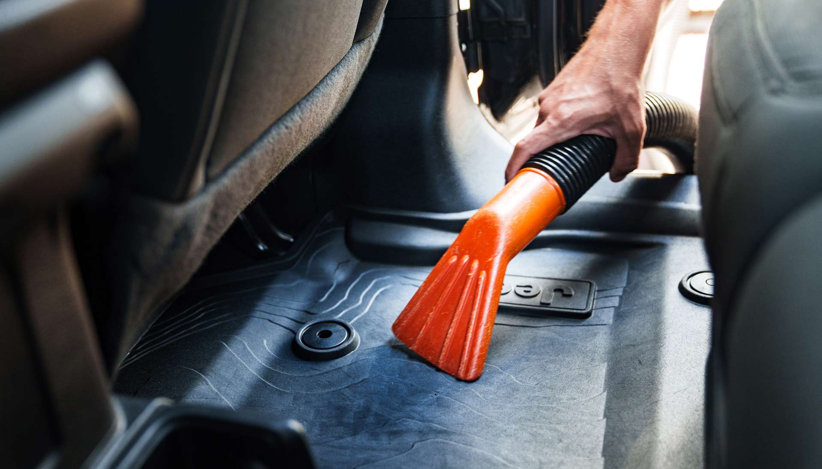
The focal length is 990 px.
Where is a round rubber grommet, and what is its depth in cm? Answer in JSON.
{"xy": [326, 340], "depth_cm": 88.7}
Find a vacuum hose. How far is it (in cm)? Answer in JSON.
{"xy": [602, 149], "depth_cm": 92.2}
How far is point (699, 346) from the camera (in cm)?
83.9
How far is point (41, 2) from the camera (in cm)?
46.8
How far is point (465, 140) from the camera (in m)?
1.04
